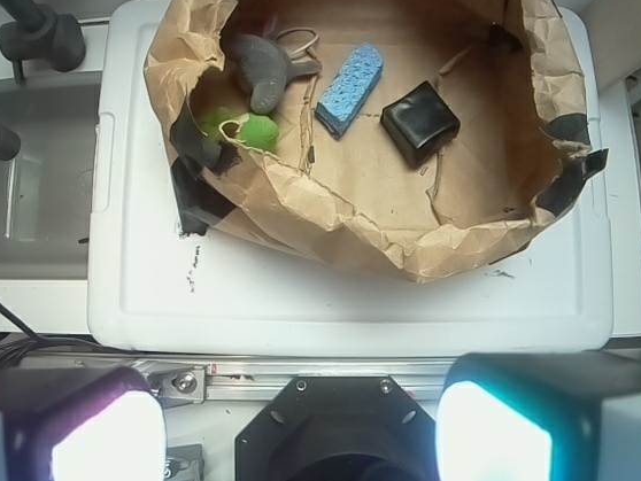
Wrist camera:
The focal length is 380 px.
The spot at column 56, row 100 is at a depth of 29.7 centimeters.
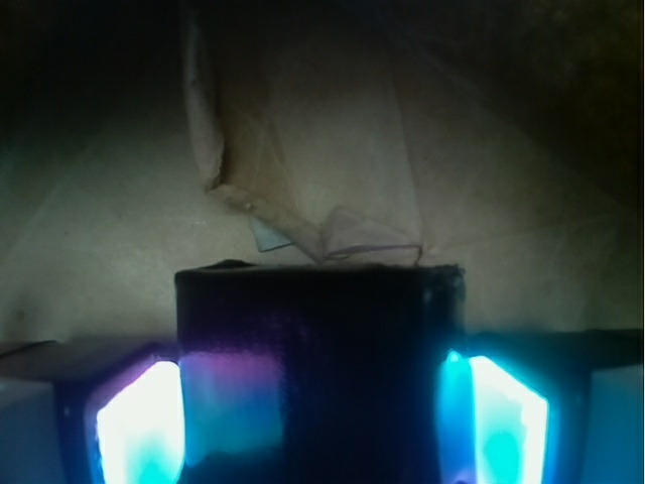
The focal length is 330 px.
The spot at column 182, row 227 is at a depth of 7.1 centimeters.
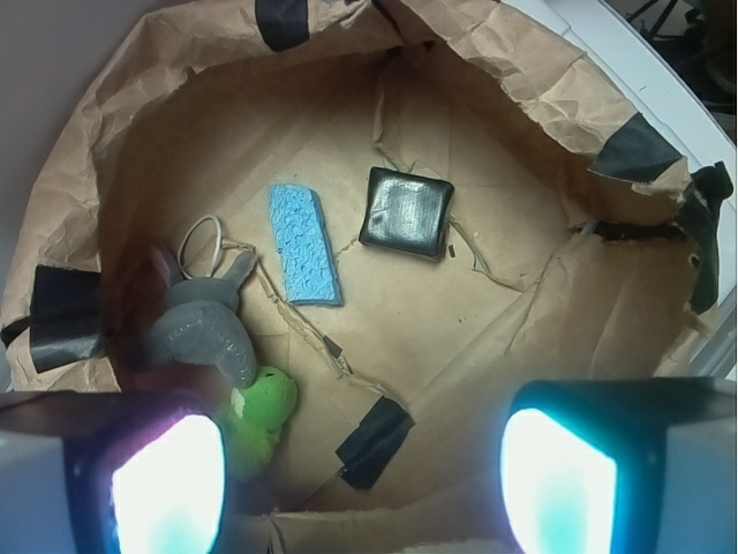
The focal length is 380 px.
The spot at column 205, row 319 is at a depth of 18.0 centimeters.
